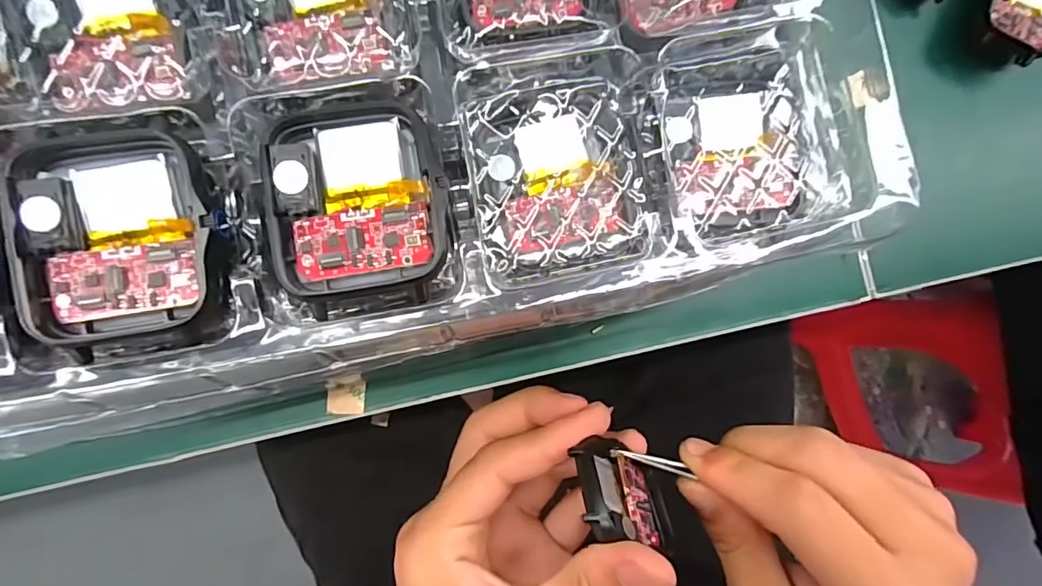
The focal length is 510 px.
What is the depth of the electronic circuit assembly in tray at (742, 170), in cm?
13.6
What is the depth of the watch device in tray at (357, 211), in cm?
11.6
